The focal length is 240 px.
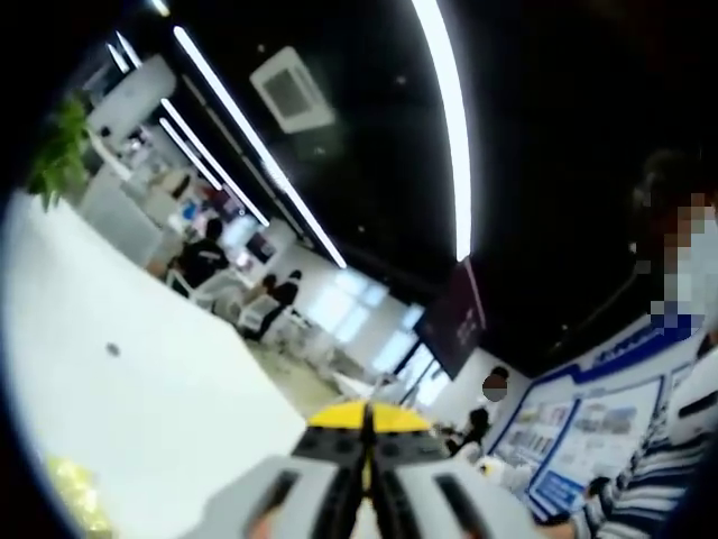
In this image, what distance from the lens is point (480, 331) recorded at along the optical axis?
110.1 cm

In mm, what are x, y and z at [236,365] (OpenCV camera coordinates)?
(-495, 270, 750)

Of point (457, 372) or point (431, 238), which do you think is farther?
point (431, 238)

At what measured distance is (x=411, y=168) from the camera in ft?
7.331

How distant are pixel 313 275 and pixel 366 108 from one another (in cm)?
436.5

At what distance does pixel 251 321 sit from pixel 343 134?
2.549 meters

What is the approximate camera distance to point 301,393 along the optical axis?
9.886ft

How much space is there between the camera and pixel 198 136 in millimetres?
3278

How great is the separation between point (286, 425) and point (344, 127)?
2.694 metres

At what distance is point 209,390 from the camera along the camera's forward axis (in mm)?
480

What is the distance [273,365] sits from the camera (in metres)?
3.232

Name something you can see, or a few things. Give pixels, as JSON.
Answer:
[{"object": "striped sleeve", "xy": [640, 484]}]

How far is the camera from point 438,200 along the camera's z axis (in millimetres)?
2429

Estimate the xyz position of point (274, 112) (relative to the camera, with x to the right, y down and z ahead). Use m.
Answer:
(-1.029, -1.969, 1.848)

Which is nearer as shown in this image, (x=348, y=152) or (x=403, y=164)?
(x=403, y=164)

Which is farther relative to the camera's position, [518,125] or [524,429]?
[524,429]

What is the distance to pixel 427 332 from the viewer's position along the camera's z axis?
0.793m

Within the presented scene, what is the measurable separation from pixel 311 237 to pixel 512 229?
15.642 feet
